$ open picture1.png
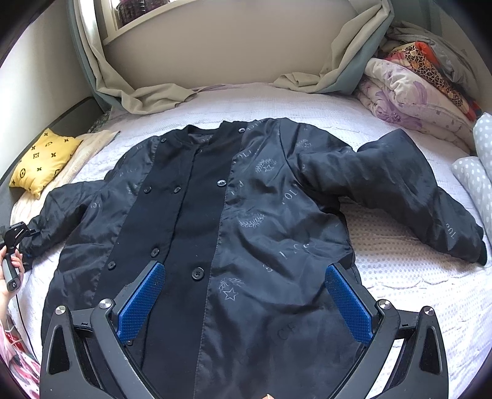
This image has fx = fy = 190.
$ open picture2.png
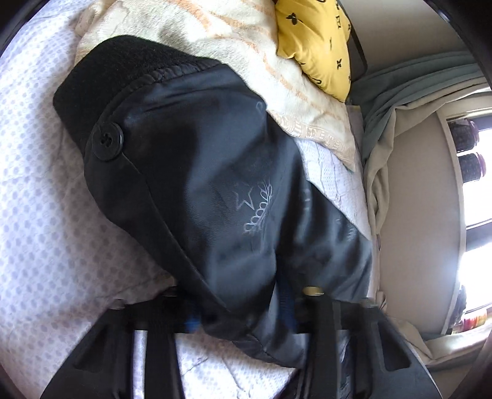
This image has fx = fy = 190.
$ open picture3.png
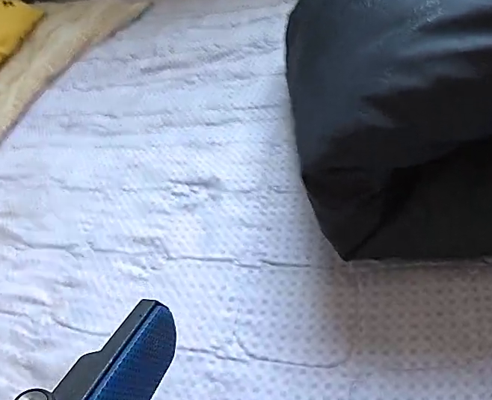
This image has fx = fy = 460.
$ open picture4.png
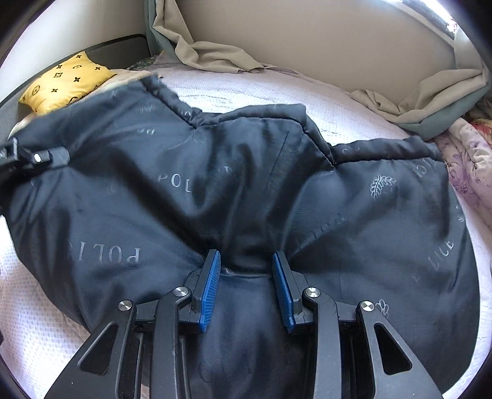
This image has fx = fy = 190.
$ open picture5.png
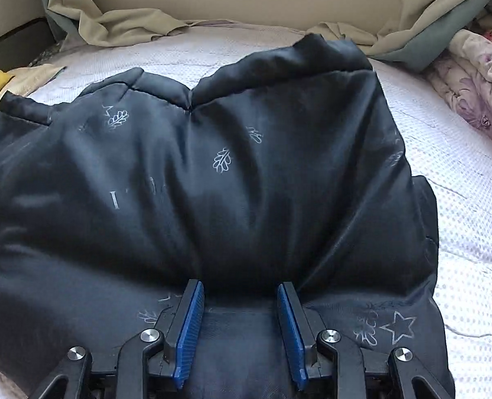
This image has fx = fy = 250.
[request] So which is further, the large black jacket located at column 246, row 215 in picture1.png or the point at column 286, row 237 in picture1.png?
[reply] the large black jacket located at column 246, row 215 in picture1.png
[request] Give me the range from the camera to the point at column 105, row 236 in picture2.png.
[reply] 8.3 centimetres
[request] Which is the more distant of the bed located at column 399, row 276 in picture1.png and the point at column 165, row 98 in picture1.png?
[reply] the point at column 165, row 98 in picture1.png
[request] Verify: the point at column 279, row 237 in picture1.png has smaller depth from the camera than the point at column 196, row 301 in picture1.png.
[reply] no
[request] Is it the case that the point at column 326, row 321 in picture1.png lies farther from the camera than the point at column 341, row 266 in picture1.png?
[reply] yes
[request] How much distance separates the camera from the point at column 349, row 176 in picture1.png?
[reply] 19.2 centimetres
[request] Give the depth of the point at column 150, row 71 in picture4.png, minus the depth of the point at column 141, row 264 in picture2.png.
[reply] 49.9 centimetres
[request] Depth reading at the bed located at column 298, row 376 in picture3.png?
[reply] 24.8 centimetres
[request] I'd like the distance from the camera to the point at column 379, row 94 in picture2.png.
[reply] 56.1 centimetres
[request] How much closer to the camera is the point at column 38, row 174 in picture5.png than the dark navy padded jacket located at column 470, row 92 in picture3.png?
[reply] 9.5 centimetres
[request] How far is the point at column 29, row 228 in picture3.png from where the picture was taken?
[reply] 40.8 centimetres
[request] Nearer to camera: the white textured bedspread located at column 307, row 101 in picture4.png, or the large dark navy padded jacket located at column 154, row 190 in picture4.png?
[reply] the large dark navy padded jacket
